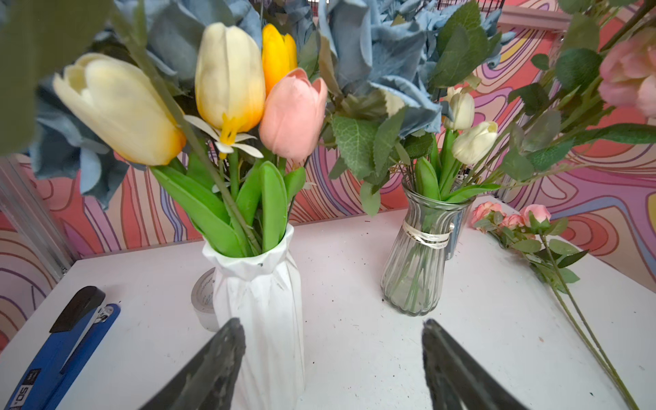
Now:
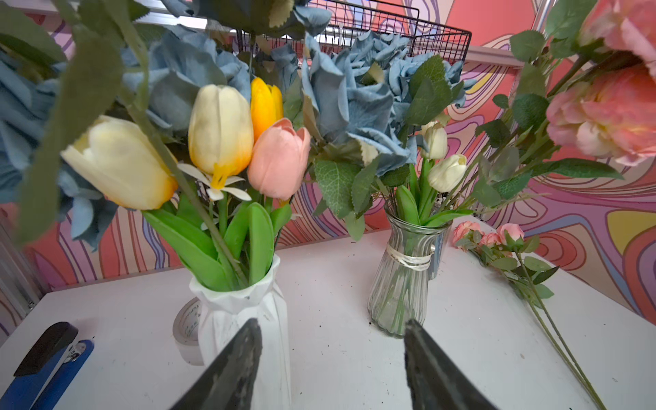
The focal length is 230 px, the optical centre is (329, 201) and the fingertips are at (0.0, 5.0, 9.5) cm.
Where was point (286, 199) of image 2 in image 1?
[300, 161]
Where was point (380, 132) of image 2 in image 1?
[407, 81]
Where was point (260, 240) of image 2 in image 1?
[273, 205]
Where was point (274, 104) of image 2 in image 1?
[288, 55]
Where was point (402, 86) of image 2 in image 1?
[429, 41]
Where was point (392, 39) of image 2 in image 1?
out of view
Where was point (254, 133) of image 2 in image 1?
[266, 85]
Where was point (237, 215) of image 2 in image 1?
[249, 178]
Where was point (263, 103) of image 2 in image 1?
[275, 53]
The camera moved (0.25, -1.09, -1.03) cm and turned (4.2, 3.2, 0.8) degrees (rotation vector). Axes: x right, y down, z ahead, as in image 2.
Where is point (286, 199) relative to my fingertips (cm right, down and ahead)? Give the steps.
Match in image 1: (300, 161)
Lens distortion: small, but non-square pixels can throw off triangulation
Estimated depth ≈ 14.7 cm
Right of the camera = (x - centre x) × depth / focal length = (286 - 329) × 14.7 / 230 = -2.7 cm
Down from the camera = (y - centre y) × depth / focal length = (199 - 201) × 14.7 / 230 = -0.1 cm
From the fingertips = (right, down, depth) - fingertips = (-2.7, -0.1, 14.7) - (0.0, 5.0, 9.5) = (-2.7, -5.1, 5.2) cm
If I closed now, would that point be between the fingertips? no
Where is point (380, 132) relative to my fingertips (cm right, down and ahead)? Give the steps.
Match in image 1: (407, 81)
Lens distortion: small
Without the rotation = (407, 81) rotated by (-4.2, -3.2, -0.8) degrees = (389, 103)
Shift in y = 103 - 132 = -29 px
Pixels from centre = 103 - 201 = -98 px
Depth = (focal length × move down - pixels from centre × move ahead) / shift = (230 × (-1.09) - (-98) × (-1.03)) / (-29) = (-250.7 - 100.94) / (-29) = -351.64 / (-29) = 12.1 cm
Right of the camera ≈ 2.7 cm
Down from the camera ≈ -3.4 cm
From the fingertips = (right, down, depth) - fingertips = (2.7, -3.4, 12.1) - (0.0, 5.0, 9.5) = (2.7, -8.4, 2.6) cm
If I closed now, would that point be between the fingertips? no
